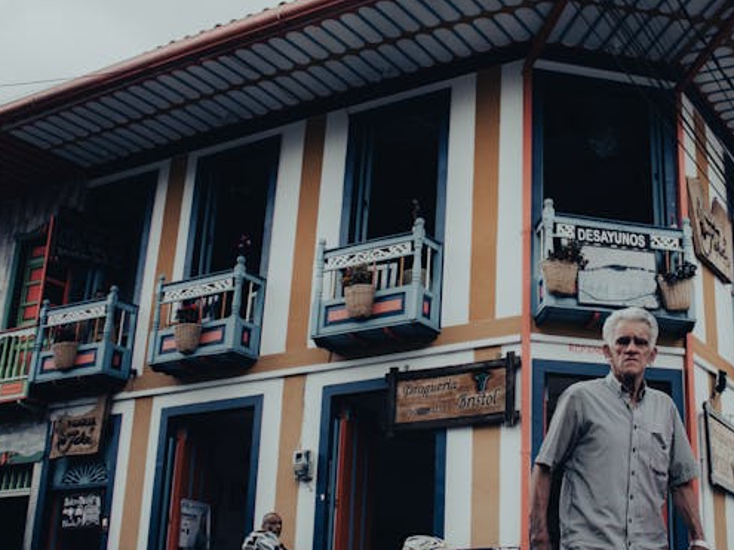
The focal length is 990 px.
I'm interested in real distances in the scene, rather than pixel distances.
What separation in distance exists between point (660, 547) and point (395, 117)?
895 cm

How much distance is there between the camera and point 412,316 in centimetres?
1090

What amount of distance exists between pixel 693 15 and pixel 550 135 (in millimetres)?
2481

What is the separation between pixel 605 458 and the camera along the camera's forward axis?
14.7ft

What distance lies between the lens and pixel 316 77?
12.9 m

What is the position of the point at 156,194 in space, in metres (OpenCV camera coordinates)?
(-3.08, -1.17, 14.87)

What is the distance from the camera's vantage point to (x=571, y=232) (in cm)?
1062

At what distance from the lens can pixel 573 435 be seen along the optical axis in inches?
177

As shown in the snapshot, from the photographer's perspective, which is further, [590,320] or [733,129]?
[733,129]

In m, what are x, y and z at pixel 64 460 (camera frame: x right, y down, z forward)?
(-4.25, 2.61, 14.23)

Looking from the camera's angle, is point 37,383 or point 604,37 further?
point 37,383

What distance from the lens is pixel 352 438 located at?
11.8 metres

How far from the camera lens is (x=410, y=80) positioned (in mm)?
12471

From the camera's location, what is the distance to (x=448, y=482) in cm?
1048

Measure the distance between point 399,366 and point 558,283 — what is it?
2.13m

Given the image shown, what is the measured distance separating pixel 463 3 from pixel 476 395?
171 inches

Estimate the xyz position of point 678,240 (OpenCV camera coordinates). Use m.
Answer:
(3.47, -0.38, 10.84)

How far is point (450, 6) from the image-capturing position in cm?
1113

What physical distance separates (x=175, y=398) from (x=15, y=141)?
4.88m

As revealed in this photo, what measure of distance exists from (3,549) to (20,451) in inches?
65.7

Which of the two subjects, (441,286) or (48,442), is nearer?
(441,286)
